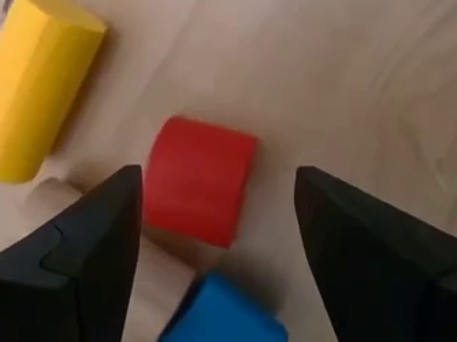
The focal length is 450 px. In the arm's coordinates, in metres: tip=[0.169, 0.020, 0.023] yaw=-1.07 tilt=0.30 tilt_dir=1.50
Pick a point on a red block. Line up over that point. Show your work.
Red block: at (200, 179)
Where the gripper would land: (228, 170)
Error right in the image ≈ -0.009 m
Error up in the image ≈ -0.003 m
Image right, in the arm's axes = (cos(yaw), sin(yaw)) = (cos(-1.07), sin(-1.07)) = (0.480, -0.877)
Image up, in the arm's axes = (-sin(yaw), cos(yaw)) = (0.877, 0.480)
Move = error right × image right + error up × image up = -0.009 × (0.480, -0.877) + (-0.003) × (0.877, 0.480) = (-0.007, 0.006) m
Target = tip + move = (0.169, 0.020) + (-0.007, 0.006) = (0.162, 0.026) m
Distance to move = √((-0.007)² + 0.006²) = 0.009 m
Lined up to begin with (within 0.02 m)? 0.009 < 0.02, so yes
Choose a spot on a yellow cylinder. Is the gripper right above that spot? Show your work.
Yellow cylinder: at (30, 84)
Where the gripper would land: (228, 170)
Error right in the image ≈ -0.059 m
Error up in the image ≈ 0.024 m
Image right, in the arm's axes = (cos(yaw), sin(yaw)) = (cos(-1.07), sin(-1.07)) = (0.480, -0.877)
Image up, in the arm's axes = (-sin(yaw), cos(yaw)) = (0.877, 0.480)
Move = error right × image right + error up × image up = -0.059 × (0.480, -0.877) + 0.024 × (0.877, 0.480) = (-0.007, 0.063) m
Target = tip + move = (0.169, 0.020) + (-0.007, 0.063) = (0.162, 0.083) m
Distance to move = √((-0.007)² + 0.063²) = 0.063 m
Lined up (within 0.02 m)? 0.063 ≥ 0.02, so no
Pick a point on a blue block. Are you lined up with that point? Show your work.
Blue block: at (216, 323)
Where the gripper would land: (228, 170)
Error right in the image ≈ -0.003 m
Error up in the image ≈ -0.050 m
Image right, in the arm's axes = (cos(yaw), sin(yaw)) = (cos(-1.07), sin(-1.07)) = (0.480, -0.877)
Image up, in the arm's axes = (-sin(yaw), cos(yaw)) = (0.877, 0.480)
Move = error right × image right + error up × image up = -0.003 × (0.480, -0.877) + (-0.050) × (0.877, 0.480) = (-0.045, -0.021) m
Target = tip + move = (0.169, 0.020) + (-0.045, -0.021) = (0.124, -0.001) m
Distance to move = √((-0.045)² + (-0.021)²) = 0.050 m
Lined up (within 0.02 m)? 0.050 ≥ 0.02, so no
